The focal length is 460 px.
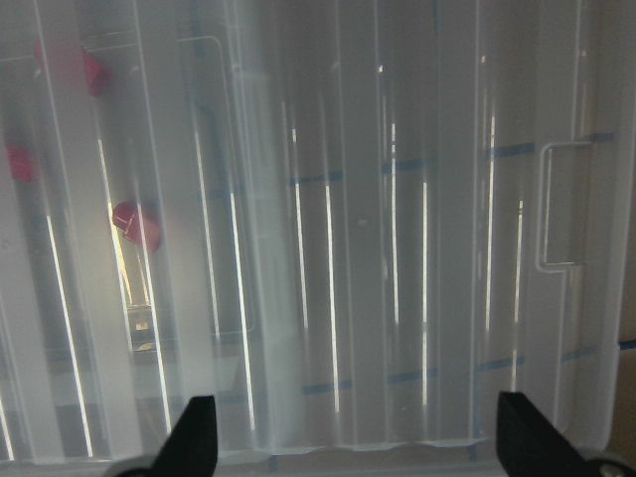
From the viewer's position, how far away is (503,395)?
143mm

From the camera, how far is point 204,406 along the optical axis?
13.6 centimetres

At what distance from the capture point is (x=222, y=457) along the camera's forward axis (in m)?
0.347

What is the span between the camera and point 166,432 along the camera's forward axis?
34.2 cm

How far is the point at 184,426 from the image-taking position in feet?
0.405

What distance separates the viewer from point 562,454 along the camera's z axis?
110 millimetres
